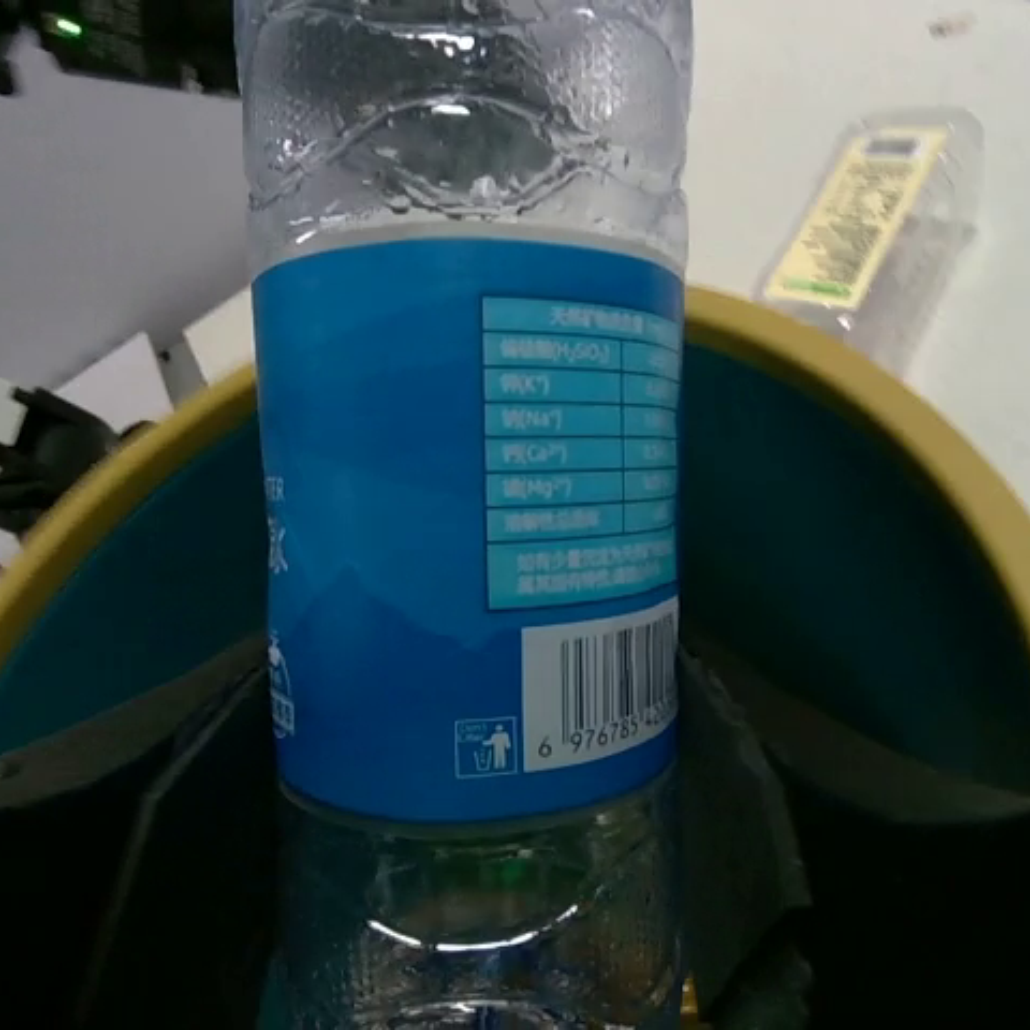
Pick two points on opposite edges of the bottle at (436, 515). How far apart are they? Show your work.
True size ~ 5.3 cm
Edges: (269, 515), (674, 515)
Apparent size = 674 - 269 = 405 px
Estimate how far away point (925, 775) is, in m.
0.08
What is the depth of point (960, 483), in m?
0.14
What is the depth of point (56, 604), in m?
0.23
